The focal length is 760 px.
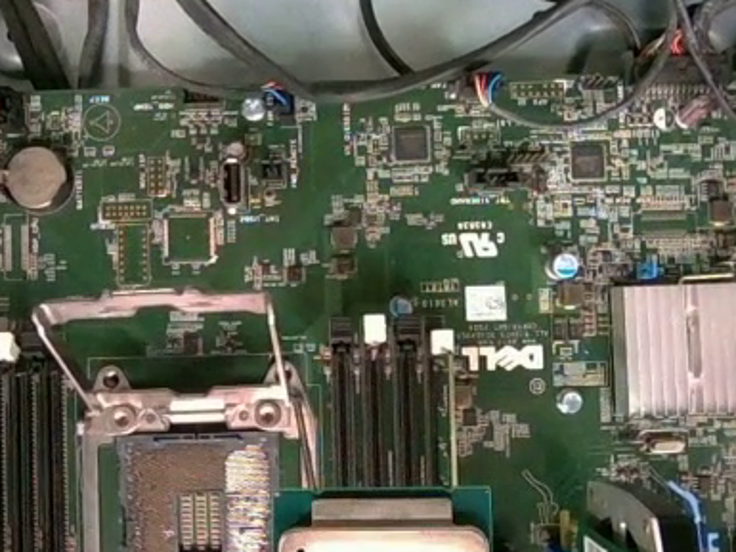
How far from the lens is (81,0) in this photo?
0.266m

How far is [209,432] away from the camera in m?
0.239

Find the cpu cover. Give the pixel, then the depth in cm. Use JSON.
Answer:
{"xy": [157, 306], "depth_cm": 24.4}

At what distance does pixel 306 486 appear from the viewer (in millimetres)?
243

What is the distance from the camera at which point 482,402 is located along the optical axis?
24.8cm

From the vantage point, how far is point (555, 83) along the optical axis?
0.838ft

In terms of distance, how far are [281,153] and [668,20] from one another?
0.459ft

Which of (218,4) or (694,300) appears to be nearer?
(694,300)

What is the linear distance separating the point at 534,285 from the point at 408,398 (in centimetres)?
5.6

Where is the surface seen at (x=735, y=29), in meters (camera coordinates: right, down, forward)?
(0.127, -0.085, 0.270)

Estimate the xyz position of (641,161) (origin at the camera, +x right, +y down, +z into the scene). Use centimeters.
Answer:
(9.0, -3.8, 25.6)

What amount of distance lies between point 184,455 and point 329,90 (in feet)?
0.408

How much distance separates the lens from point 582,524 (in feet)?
0.731

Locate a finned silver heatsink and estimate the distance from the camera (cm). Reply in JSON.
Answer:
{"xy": [692, 346], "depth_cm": 24.3}

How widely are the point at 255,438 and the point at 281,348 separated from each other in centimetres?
3.0

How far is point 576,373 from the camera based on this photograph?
0.822ft

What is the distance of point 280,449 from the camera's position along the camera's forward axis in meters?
0.242

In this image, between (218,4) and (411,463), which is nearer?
(411,463)
